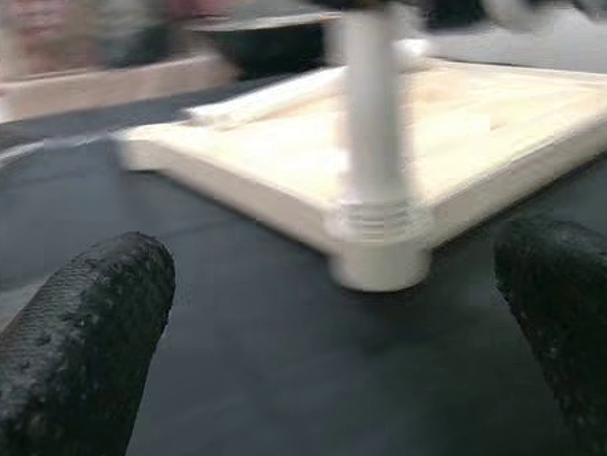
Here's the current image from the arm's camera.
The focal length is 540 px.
Q: For this image, determine the depth of pixel column 314, row 407. (Unit: meters) Reply in plain English.
A: That's 0.230 m.
Q: How much farther from the camera is pixel column 205, row 356 than pixel column 20, row 362? (Unit: meters) Reply in plain English.
A: Looks like 0.206 m.
Q: For this image, determine the depth of pixel column 368, row 105. (Unit: meters) Reply in plain English.
A: Roughly 0.263 m.
Q: does pixel column 164, row 185 sit closer to the lens than pixel column 75, row 265 does
A: no
Q: Distance of pixel column 52, row 322 from camera < 0.035 m?
A: no
